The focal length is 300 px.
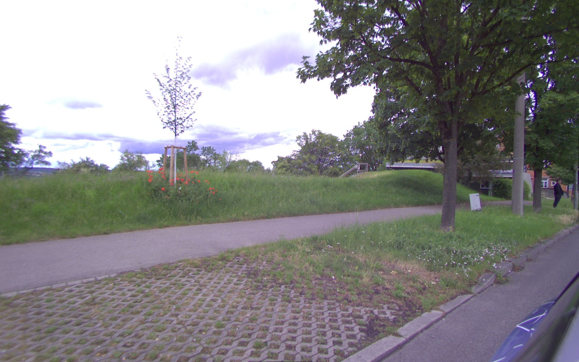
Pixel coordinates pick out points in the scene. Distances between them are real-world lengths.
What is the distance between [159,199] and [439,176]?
979 inches

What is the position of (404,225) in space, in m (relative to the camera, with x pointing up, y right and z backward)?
(-1.24, 3.18, -8.02)

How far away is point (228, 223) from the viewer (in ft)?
27.4

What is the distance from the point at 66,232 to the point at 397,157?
19.7m

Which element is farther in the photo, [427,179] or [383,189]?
[427,179]

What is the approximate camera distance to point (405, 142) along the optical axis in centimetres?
1740

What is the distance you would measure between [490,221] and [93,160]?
47.8m

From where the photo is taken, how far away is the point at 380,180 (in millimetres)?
19209

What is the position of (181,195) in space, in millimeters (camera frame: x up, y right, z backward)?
(-520, -3133, -9050)

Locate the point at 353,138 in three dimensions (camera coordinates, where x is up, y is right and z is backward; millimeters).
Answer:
(8893, 16110, -71290)

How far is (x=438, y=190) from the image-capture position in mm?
21899

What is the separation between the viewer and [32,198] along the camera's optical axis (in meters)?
7.55

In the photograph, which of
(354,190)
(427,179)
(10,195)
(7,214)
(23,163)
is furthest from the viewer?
(23,163)

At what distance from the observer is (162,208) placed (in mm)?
8236

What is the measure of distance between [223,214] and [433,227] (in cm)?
595

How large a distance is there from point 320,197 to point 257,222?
4576 mm

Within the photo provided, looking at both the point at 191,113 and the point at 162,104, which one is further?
the point at 191,113

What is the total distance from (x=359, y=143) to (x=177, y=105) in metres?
62.3

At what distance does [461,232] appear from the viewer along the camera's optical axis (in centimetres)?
703

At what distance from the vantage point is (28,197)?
7.58m

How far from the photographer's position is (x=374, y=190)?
16334 mm

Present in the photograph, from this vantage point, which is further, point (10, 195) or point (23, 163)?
point (23, 163)

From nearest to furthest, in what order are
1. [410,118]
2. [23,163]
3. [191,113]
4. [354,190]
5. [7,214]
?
1. [7,214]
2. [191,113]
3. [354,190]
4. [410,118]
5. [23,163]
